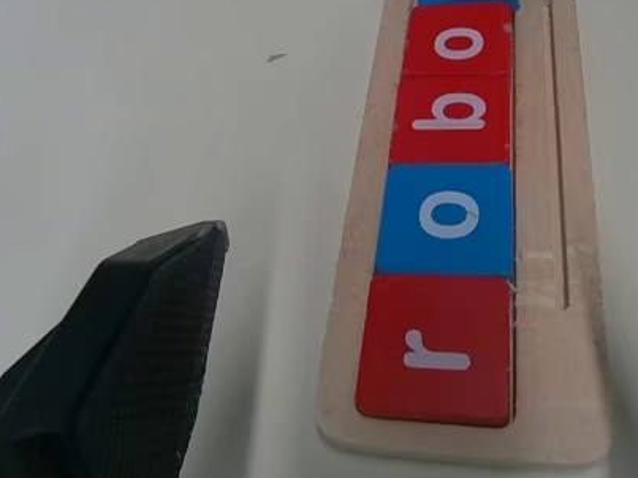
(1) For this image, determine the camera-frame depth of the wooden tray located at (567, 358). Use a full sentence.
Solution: The wooden tray located at (567, 358) is at a depth of 122 millimeters.
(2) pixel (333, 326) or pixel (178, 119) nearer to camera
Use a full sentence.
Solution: Pixel (333, 326) and pixel (178, 119) differ in depth, and the closer of them is pixel (333, 326).
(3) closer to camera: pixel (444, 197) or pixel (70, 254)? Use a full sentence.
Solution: Comparing pixel (444, 197) with pixel (70, 254), the nearer to the camera is pixel (444, 197).
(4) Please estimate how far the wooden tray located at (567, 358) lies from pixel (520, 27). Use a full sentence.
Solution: The vector from the wooden tray located at (567, 358) to pixel (520, 27) has a length of 102 millimeters.
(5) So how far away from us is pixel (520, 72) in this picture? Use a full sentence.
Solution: In this image, the depth of pixel (520, 72) is roughly 167 millimeters.
